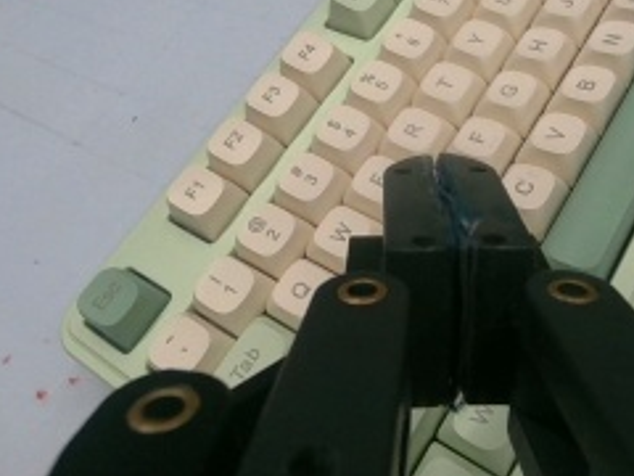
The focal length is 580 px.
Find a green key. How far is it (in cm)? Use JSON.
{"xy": [122, 302], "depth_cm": 15.4}
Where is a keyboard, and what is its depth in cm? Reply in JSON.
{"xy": [550, 51], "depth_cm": 17.0}
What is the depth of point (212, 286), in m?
0.152
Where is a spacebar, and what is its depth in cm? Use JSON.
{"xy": [593, 226], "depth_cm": 14.3}
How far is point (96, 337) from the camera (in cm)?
16.0
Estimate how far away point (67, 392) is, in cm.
18.9
